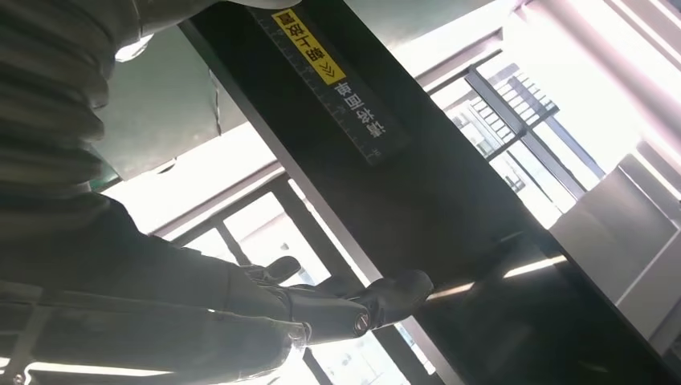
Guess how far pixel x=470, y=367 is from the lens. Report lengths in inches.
roughly 9.3 in

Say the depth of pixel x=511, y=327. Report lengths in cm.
roughly 24.9 cm

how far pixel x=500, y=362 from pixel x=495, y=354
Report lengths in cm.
roughly 0.6 cm

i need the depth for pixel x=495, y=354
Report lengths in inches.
roughly 9.5 in

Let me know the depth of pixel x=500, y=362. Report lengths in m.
roughly 0.239 m

